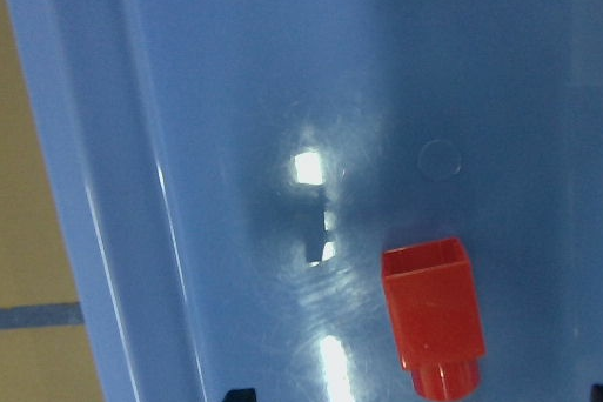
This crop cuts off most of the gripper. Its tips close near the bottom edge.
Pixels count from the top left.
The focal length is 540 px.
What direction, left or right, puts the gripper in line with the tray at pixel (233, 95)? From what I can see, left.
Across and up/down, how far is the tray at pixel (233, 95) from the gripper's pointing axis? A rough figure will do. You'd move 0.07 metres to the left and 0.09 metres up.
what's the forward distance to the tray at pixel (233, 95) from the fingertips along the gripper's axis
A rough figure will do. Approximately 0.05 metres.
